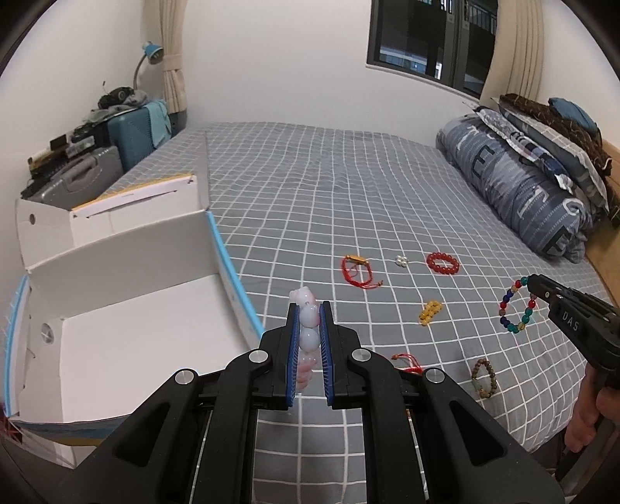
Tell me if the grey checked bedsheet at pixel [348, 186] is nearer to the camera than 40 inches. yes
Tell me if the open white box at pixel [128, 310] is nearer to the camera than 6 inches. no
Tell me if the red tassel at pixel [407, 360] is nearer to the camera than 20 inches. yes
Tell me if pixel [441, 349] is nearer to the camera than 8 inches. no
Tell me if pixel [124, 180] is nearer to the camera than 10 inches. no
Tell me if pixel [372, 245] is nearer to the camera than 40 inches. yes
